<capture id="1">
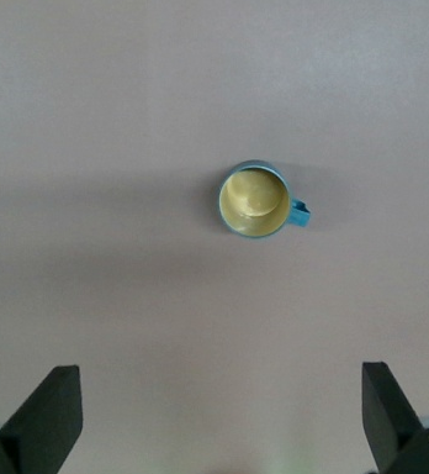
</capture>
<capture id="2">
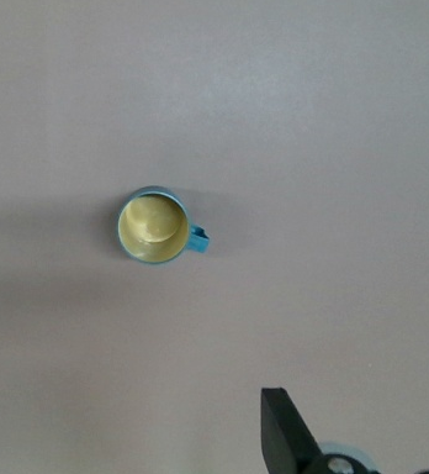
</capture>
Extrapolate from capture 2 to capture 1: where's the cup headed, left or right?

Right.

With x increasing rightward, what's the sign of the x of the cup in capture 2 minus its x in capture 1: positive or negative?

Negative.

